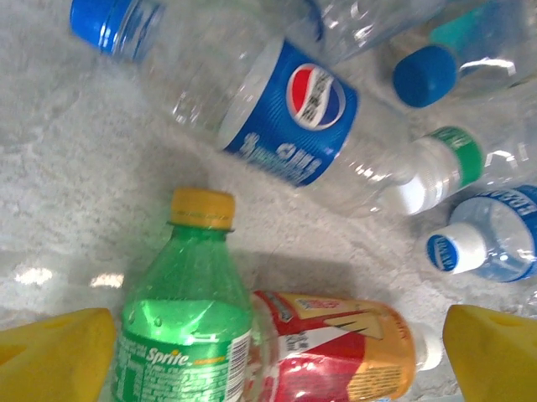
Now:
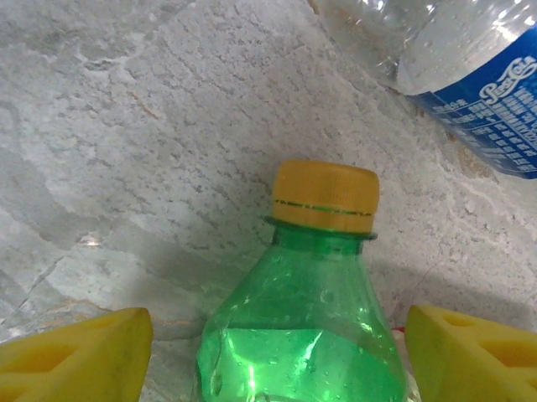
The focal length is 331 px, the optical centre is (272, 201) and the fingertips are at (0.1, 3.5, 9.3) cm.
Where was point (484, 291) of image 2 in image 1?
[317, 259]
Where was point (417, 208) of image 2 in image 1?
[256, 211]
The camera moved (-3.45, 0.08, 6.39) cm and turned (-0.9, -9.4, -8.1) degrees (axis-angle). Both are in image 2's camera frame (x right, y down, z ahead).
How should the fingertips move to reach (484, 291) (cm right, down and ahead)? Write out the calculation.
Same point in image 1: (317, 259)
Lens distortion: small
Corrected for the turn = (317, 259) rotated by (0.9, 9.4, 8.1) degrees = (365, 265)
Disparity in x = 365 - 484 = -119 px
Pixels from centre = 365 - 272 = 93 px
Depth = (focal length · move right - pixels from centre · move ahead) / disparity = (331 · (-3.45) - 93 · 6.39) / (-119) = (-1141.95 - 594.27) / (-119) = -1736.22 / (-119) = 14.6 cm
Right of the camera = (x - centre x) · depth / focal length = (484 - 272) · 14.6 / 331 = 9.4 cm
Down from the camera = (y - centre y) · depth / focal length = (291 - 201) · 14.6 / 331 = 4.0 cm
Offset = (right, down, depth) - fingertips = (9.4, 4.0, 14.6) - (0.1, 3.5, 9.3) = (9.3, 0.5, 5.3) cm
Would the fingertips close on that exact spot? no
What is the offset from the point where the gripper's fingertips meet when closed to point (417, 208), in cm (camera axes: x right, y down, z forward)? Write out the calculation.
Same point in image 1: (256, 211)
Lens distortion: small
Corrected for the turn = (256, 211) rotated by (0.9, 9.4, 8.1) degrees = (309, 207)
Disparity in x = 309 - 417 = -108 px
Pixels from centre = 309 - 272 = 37 px
Depth = (focal length · move right - pixels from centre · move ahead) / disparity = (331 · (-3.45) - 37 · 6.39) / (-108) = (-1141.95 - 236.43) / (-108) = -1378.38 / (-108) = 12.8 cm
Right of the camera = (x - centre x) · depth / focal length = (417 - 272) · 12.8 / 331 = 5.6 cm
Down from the camera = (y - centre y) · depth / focal length = (208 - 201) · 12.8 / 331 = 0.3 cm
Offset = (right, down, depth) - fingertips = (5.6, 0.3, 12.8) - (0.1, 3.5, 9.3) = (5.5, -3.2, 3.5) cm
Would the fingertips close on that exact spot? no
